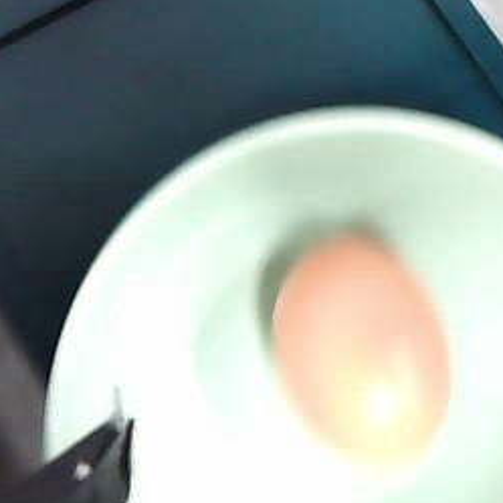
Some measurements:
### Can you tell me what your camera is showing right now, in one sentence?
A brownish-pink egg sits in a pale, whitish-green bowl on a dark surface, with part of a black gripper at the lower left.

### How much does the brownish-orange egg at (360,350) measure along its longest side, in millimetres? No need to be exact. Tell me briefly.
Around 63 millimeters long.

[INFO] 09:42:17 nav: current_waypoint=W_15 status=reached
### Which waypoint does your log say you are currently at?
The log gives the current waypoint as W_15.

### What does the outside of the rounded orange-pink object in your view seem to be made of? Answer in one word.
Eggshell

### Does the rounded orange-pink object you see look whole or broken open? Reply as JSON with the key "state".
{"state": "whole"}

### In this picture, how far from the camera is the brownish-orange egg at (360,350), in millimetres? No need to be exact. Tell me briefly.
About 239 millimeters from the camera.

### What does the brownish-orange egg at (360,350) measure across, in millimetres? No need to be exact. Tell me briefly.
Roughly 45 millimeters.

